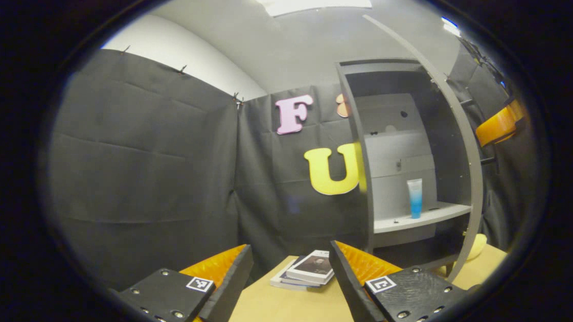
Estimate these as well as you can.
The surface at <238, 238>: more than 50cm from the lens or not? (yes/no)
yes
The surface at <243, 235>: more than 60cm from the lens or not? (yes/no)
yes
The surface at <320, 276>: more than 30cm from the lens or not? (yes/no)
yes
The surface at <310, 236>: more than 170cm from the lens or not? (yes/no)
no
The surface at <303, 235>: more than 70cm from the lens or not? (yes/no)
yes
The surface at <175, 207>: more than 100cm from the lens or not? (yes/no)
no
